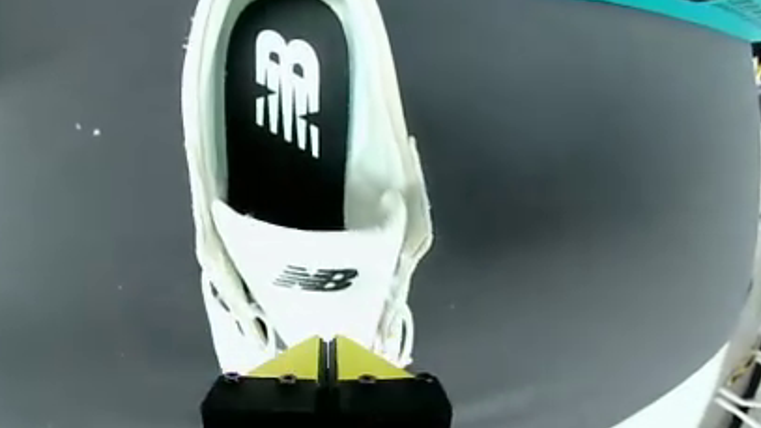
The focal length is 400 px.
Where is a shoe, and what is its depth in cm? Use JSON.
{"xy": [309, 193], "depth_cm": 19.1}
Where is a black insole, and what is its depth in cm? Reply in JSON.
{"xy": [287, 43], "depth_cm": 17.2}
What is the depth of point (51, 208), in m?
0.22
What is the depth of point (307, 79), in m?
0.18
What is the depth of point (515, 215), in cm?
23.8
